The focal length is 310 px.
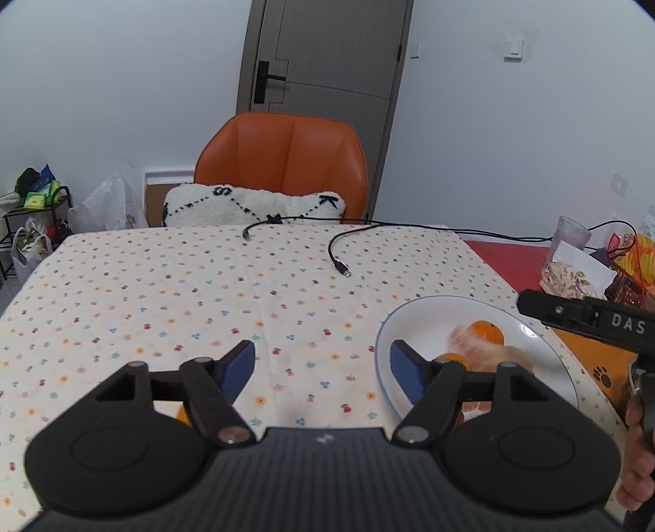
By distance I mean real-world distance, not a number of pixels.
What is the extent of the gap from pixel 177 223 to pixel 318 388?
0.622 m

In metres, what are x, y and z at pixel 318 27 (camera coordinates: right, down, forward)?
(-0.031, -1.288, 1.209)

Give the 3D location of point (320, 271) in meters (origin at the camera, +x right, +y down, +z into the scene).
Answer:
(-0.006, -0.003, 0.389)

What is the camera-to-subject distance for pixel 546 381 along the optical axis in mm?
230

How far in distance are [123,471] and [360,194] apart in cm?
76.3

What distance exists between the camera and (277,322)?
296 mm

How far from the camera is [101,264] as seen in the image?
0.322 m

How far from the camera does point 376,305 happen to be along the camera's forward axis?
13.38 inches

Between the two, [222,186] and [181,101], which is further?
[181,101]

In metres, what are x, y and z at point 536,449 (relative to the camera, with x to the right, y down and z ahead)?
(0.045, 0.038, 0.045)

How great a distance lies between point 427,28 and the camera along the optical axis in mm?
1157

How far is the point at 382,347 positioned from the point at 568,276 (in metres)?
0.391

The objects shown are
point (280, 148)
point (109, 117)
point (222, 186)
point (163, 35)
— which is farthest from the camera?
point (109, 117)

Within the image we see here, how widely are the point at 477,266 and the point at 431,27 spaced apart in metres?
1.456

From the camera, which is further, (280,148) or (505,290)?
(280,148)

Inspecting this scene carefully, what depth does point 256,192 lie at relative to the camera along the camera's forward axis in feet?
2.463

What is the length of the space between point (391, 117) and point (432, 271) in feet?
4.946

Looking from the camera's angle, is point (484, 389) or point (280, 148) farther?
point (280, 148)

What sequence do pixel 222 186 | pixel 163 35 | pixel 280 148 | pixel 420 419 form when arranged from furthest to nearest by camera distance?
1. pixel 163 35
2. pixel 280 148
3. pixel 222 186
4. pixel 420 419

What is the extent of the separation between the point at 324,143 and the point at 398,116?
1026 mm

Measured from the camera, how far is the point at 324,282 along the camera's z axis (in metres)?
0.365

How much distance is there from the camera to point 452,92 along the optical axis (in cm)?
110.6

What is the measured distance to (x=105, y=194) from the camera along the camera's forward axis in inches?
45.31
